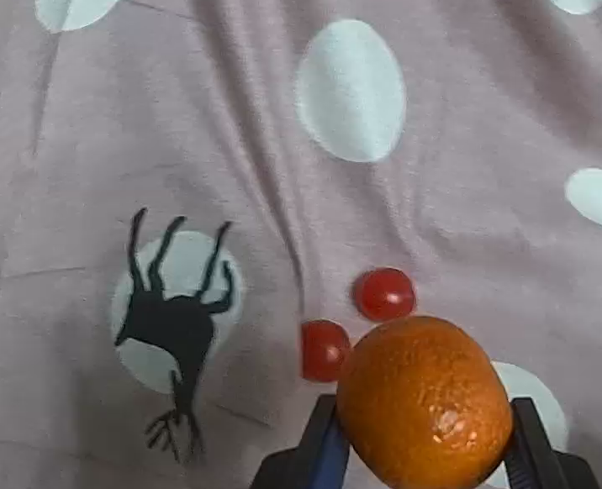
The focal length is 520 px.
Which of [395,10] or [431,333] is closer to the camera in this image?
[431,333]

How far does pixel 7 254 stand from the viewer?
0.227 meters

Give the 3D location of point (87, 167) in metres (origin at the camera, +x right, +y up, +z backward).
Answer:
(-0.106, 0.038, -0.236)

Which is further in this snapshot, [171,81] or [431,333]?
[171,81]

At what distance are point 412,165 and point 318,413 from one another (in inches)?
7.16

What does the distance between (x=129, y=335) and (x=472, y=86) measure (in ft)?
0.755

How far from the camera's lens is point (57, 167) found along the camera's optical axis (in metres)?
0.236

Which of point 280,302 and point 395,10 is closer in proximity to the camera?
point 280,302

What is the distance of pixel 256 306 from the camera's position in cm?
20.9

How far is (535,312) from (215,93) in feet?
0.683

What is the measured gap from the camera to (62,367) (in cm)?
21.5

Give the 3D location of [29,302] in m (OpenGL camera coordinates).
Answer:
(-0.132, -0.024, -0.222)

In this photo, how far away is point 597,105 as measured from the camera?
28.1 centimetres

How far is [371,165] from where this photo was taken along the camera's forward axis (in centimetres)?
25.7

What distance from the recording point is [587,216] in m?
0.294

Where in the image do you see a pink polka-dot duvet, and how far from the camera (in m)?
(430,70), 0.270 m

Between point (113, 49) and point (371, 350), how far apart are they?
0.692 ft

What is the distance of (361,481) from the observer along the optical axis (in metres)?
0.205
